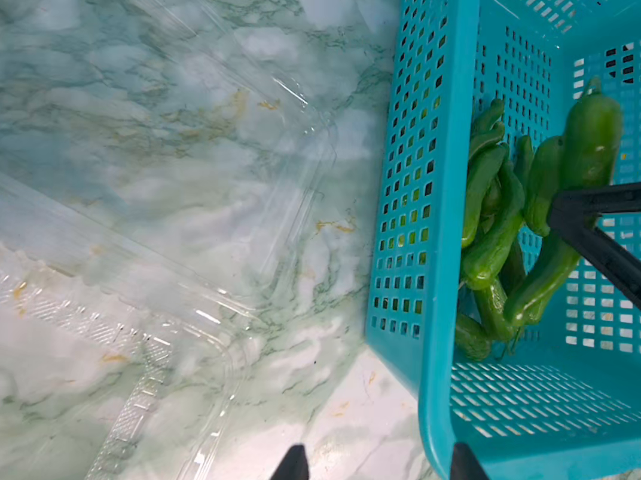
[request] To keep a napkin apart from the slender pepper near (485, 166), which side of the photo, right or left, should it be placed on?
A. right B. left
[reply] B. left
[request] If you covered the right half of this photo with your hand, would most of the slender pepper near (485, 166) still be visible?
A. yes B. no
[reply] B. no
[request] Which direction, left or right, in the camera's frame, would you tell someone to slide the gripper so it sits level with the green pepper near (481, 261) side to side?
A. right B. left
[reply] A. right
